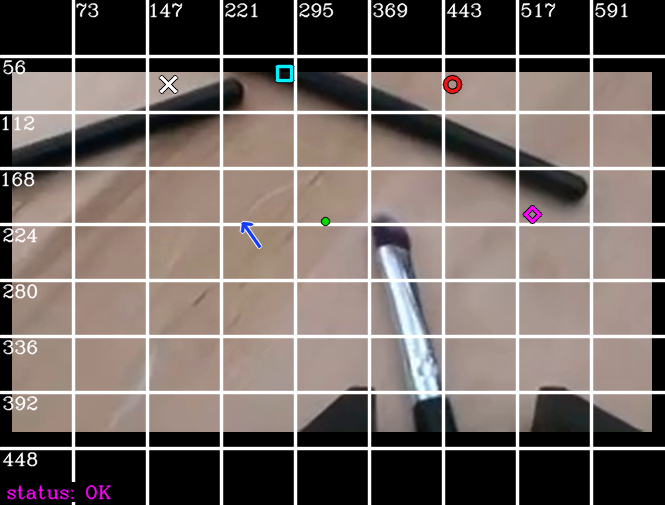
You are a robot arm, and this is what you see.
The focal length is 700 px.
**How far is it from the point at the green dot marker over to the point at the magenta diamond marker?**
3.8 cm

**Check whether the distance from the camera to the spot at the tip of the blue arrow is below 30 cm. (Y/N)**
Y

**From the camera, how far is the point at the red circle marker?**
14.6 cm

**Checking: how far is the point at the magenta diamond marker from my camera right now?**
12.9 cm

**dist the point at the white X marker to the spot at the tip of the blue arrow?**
3.8 cm

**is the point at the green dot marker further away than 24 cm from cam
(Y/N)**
N

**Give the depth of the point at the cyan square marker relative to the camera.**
14.5 cm

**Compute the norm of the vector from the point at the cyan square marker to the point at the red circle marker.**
3.4 cm

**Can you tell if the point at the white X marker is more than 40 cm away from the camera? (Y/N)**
N

